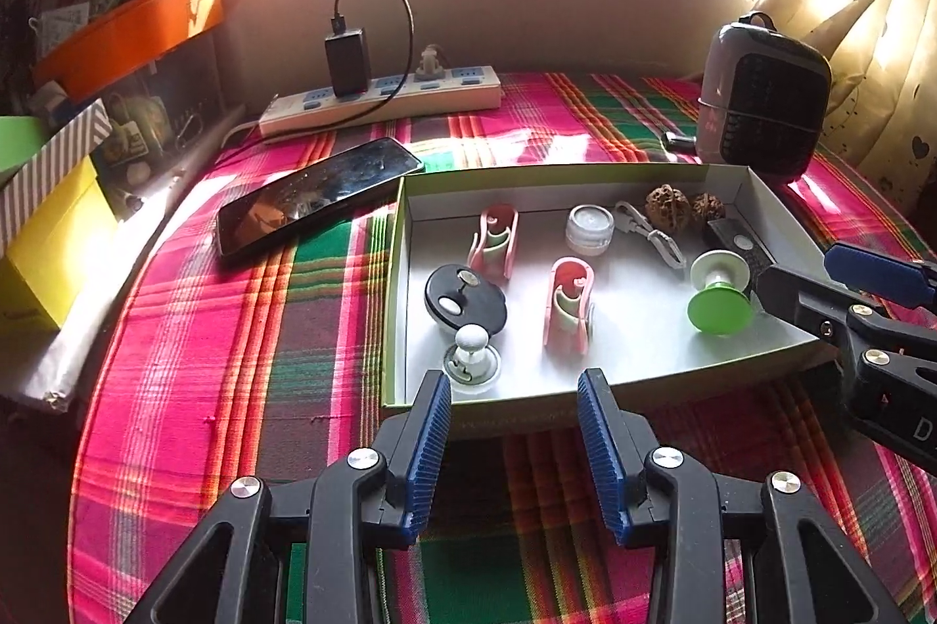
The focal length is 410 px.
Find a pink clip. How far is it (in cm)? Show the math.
Pixel: (569, 307)
Edges: (547, 302), (590, 307)
Apparent size = sqrt((590 - 547)^2 + (307 - 302)^2) = 43 px
True size ≈ 2.1 cm
Distance from the camera = focal length * true size / apparent size = 410 * 2.1 / 43 = 20.0 cm
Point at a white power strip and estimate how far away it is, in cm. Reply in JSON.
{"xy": [474, 87], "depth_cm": 36.6}
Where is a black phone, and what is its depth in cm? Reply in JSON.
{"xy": [317, 194], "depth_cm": 26.0}
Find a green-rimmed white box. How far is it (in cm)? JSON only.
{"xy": [656, 360], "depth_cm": 18.4}
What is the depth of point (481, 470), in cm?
14.9
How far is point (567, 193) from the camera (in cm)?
25.1
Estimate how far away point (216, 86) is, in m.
0.41
